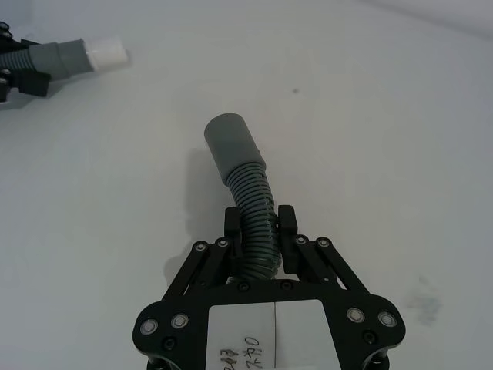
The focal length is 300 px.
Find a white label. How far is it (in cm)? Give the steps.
Pixel: (273, 339)
Endpoints: (208, 334), (331, 334)
Size in pixels = 331 − 208 = 123 px
Actual size ≈ 4.0 cm
Distance = focal length × actual size / size in pixels = 300 × 4.0 / 123 = 9.8 cm
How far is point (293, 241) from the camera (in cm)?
15.3
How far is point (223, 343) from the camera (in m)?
0.10
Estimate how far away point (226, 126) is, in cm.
18.3
